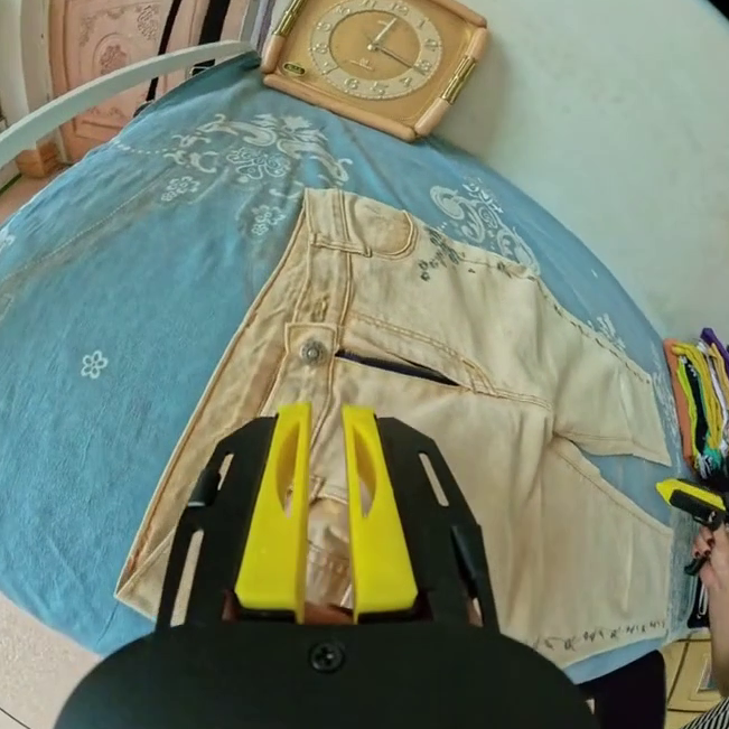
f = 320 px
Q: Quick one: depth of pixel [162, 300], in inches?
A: Around 9.5 in.
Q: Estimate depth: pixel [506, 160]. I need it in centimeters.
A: I'd estimate 70.3 cm.
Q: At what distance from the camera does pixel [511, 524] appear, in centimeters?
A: 27.0 cm.
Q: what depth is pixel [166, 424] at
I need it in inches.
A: It's about 7.8 in away.
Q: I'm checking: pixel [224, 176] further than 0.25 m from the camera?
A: Yes.
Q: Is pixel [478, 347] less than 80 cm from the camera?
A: Yes.
